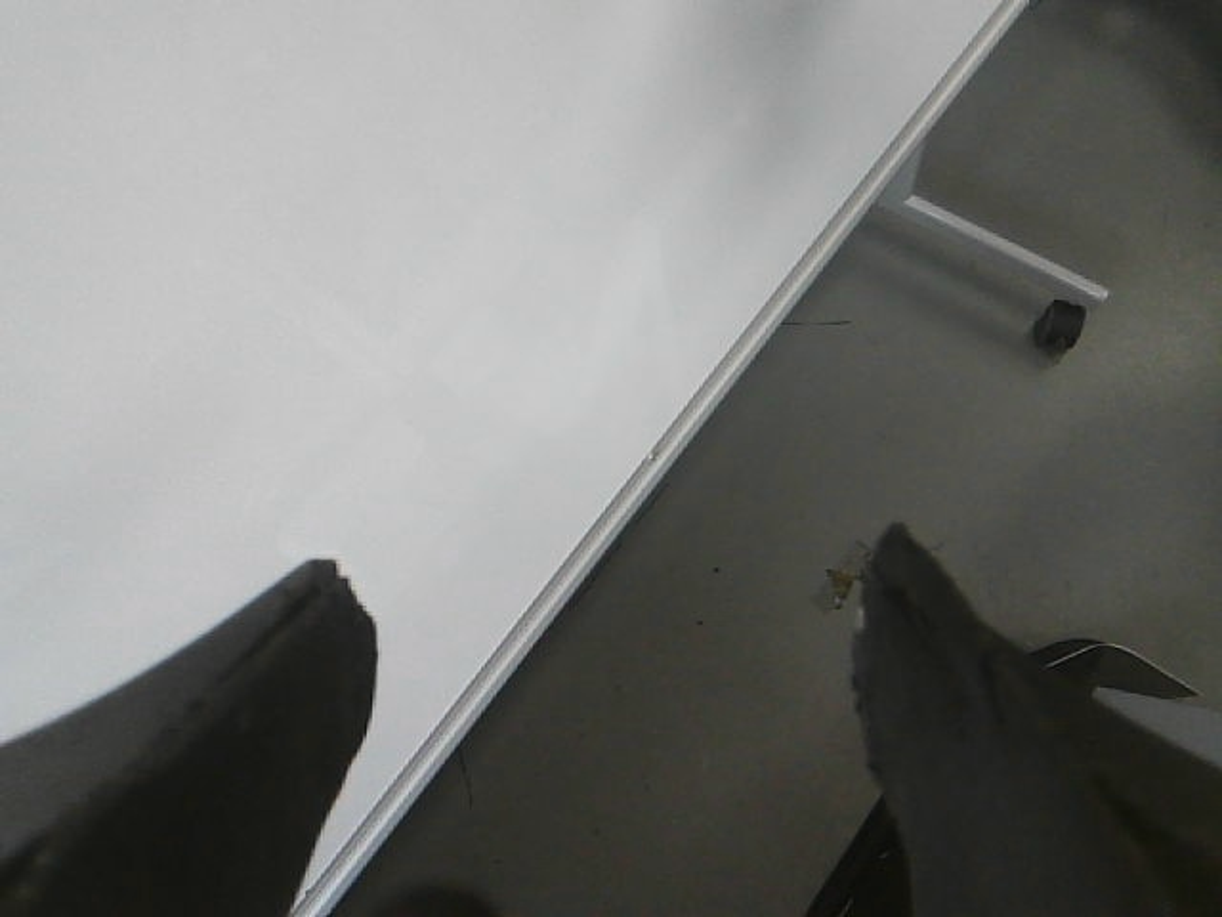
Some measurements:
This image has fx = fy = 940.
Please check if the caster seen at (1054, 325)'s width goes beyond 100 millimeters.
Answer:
no
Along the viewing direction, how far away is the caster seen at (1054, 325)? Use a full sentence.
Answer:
Seen from the camera, the caster seen at (1054, 325) lies at a depth of 1.127 meters.
